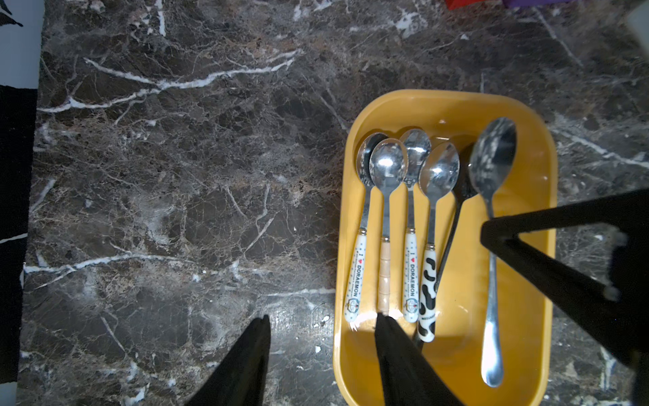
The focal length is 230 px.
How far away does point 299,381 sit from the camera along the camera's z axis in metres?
0.24

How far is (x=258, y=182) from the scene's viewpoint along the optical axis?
0.24 metres

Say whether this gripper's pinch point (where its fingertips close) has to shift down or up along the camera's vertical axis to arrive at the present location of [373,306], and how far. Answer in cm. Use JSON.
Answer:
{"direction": "down", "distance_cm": 5.5}

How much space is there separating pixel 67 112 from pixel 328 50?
290mm

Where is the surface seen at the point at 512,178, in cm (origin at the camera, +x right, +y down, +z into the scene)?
(17.5, -1.6, 20.6)

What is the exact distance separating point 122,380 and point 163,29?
353 mm

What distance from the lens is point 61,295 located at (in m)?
0.24

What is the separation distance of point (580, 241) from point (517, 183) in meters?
0.12

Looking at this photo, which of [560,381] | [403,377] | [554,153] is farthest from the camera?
[560,381]

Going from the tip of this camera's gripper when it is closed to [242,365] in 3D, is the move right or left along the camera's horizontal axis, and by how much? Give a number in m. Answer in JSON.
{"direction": "left", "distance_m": 0.023}

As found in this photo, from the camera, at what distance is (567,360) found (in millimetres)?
236

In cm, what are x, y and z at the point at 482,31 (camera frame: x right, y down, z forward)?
(17.5, -16.6, 24.3)

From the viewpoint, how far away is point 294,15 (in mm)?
245

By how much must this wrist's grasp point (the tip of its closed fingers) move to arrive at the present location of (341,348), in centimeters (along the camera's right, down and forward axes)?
(1.8, 6.4, 8.8)

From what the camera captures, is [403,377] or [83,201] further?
[83,201]

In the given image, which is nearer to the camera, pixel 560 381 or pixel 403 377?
pixel 403 377

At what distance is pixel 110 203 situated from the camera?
0.800 ft

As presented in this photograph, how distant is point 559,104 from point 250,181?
0.34 meters

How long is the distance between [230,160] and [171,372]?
0.22 meters

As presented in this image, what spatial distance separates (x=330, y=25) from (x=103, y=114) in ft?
0.86

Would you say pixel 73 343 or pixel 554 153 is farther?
pixel 73 343

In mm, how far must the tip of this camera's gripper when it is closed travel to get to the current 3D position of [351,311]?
145

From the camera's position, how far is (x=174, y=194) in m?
0.24

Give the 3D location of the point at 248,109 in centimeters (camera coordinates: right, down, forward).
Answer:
(-7.6, -8.9, 24.4)

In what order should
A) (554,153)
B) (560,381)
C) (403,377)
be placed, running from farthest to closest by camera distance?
(560,381), (554,153), (403,377)

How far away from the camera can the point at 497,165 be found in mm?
179

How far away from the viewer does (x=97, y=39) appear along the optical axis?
0.25m
